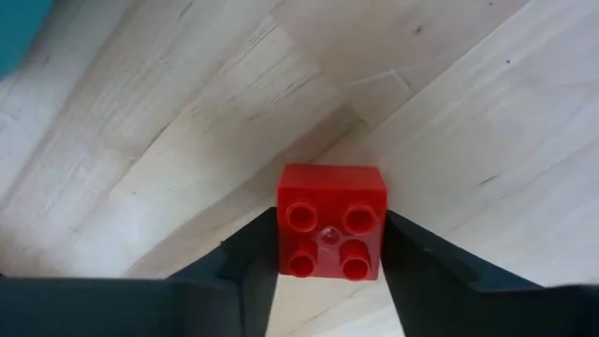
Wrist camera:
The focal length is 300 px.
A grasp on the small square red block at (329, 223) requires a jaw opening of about 3.1 cm.
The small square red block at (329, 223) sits 8.9 cm from the camera.
